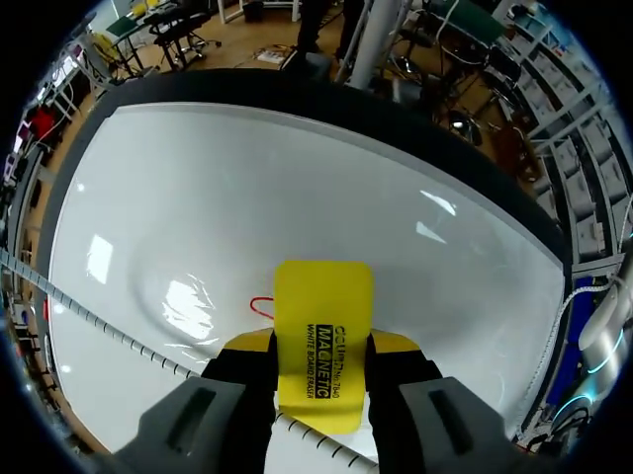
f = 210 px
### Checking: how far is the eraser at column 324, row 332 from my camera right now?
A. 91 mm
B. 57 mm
A

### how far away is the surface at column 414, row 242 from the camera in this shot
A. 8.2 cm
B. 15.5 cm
B

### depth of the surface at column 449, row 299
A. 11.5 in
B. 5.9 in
B

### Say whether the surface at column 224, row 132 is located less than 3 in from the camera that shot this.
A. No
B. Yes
A

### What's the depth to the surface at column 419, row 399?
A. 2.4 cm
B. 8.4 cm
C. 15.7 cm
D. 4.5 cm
D

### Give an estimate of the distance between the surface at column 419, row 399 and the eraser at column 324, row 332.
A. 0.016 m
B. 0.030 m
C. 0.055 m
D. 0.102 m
C

